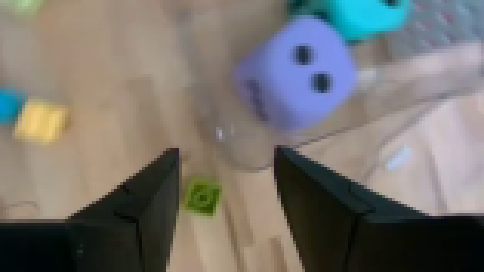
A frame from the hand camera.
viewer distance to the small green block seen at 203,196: 275 millimeters
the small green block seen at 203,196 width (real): 31 millimeters
